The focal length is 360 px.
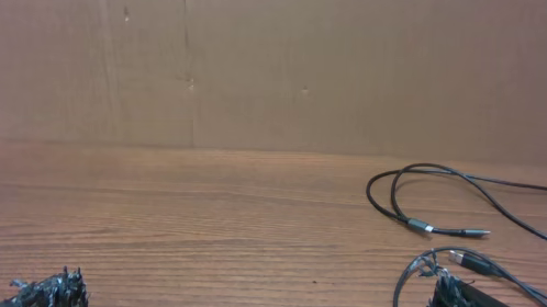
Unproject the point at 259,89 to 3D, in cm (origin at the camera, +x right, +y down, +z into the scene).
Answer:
(-2.4, -10.8, 60.2)

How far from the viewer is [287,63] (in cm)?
58.3

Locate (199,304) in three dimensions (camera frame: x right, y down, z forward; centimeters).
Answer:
(-6.8, 13.8, 31.9)

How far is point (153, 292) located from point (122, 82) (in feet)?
1.333

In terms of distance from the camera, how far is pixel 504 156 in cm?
62.4

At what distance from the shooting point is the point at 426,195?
510 mm

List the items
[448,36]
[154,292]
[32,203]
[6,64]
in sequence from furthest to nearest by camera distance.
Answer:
[6,64] > [448,36] > [32,203] > [154,292]

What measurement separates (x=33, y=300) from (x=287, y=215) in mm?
392

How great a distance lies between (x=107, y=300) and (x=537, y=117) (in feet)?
2.221

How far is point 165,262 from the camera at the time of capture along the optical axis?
0.368m

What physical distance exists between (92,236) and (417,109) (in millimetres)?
520

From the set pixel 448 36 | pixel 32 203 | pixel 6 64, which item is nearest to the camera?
pixel 32 203

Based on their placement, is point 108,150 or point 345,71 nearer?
point 345,71

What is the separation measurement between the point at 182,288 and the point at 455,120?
0.509 m

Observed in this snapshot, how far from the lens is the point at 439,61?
0.570 m

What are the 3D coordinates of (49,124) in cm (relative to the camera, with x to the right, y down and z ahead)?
(-41.8, -5.5, 64.8)

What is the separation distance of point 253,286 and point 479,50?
493mm

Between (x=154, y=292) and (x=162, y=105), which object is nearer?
(x=154, y=292)

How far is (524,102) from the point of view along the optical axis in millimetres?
587

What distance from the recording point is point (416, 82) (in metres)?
0.584

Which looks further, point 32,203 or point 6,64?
point 6,64

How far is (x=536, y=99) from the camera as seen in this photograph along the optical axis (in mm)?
584

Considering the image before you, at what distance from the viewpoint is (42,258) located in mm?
368
